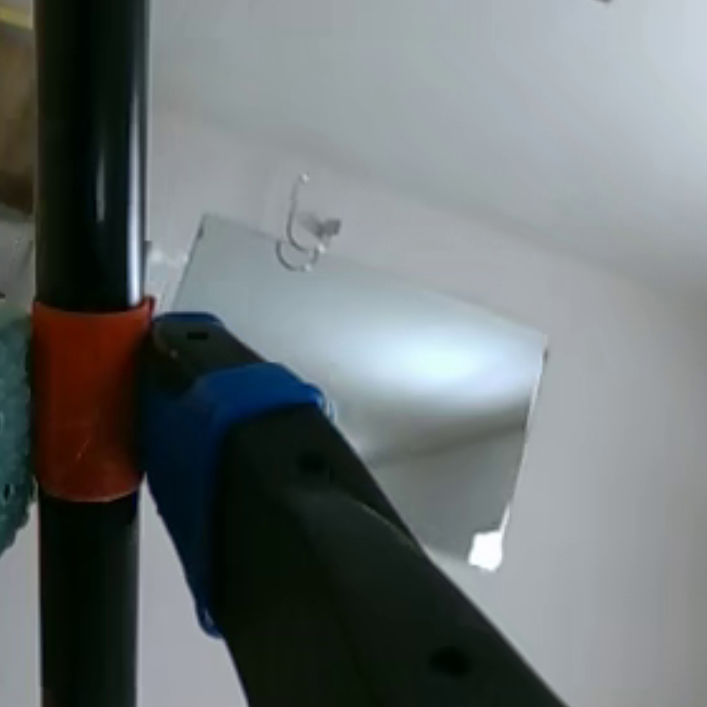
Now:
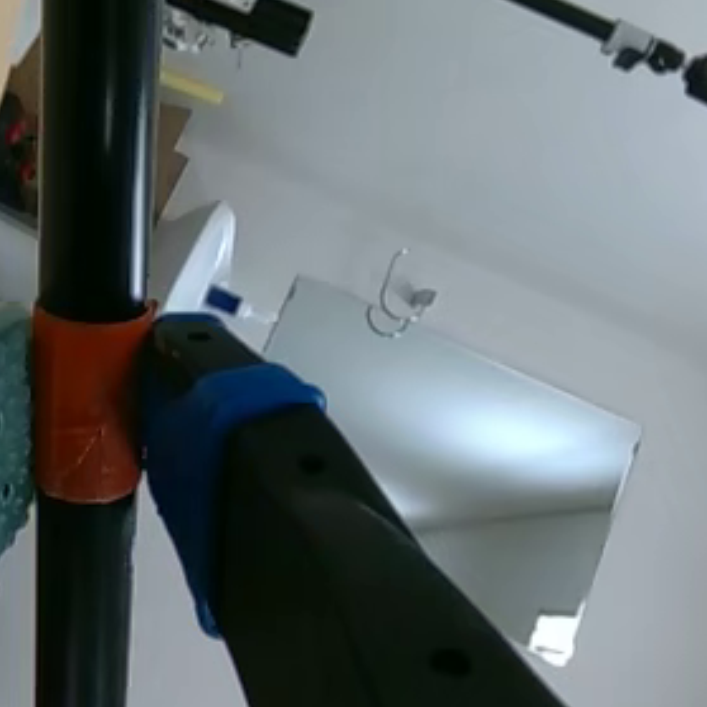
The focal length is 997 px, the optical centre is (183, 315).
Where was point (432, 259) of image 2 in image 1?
[330, 186]
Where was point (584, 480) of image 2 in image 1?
[500, 399]
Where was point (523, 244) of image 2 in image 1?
[421, 167]
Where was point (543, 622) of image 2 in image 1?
[478, 540]
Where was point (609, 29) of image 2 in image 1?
out of view
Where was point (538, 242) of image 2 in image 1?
[435, 163]
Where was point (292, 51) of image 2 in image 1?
out of view
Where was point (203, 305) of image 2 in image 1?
hidden
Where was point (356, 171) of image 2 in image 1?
[252, 108]
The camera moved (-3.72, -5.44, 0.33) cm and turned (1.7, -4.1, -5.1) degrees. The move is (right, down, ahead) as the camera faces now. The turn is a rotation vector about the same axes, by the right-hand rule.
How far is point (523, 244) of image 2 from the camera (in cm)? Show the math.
Match in image 1: (421, 167)
Lens distortion: small
Without the rotation = (421, 167) rotated by (-1.7, 4.1, 5.1) degrees = (508, 220)
Disparity in y = 220 - 244 = -24 px
Pixels from centre = 220 - 315 = -95 px
Depth = (focal length * move down - pixels from centre * move ahead) / disparity = (997 * (-5.44) - (-95) * 0.33) / (-24) = (-5423.68 - (-31.35)) / (-24) = -5392.33 / (-24) = 224.7 cm
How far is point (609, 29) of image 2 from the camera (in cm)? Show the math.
Match in image 1: out of view, so can't triangulate
Depth: about 84.9 cm
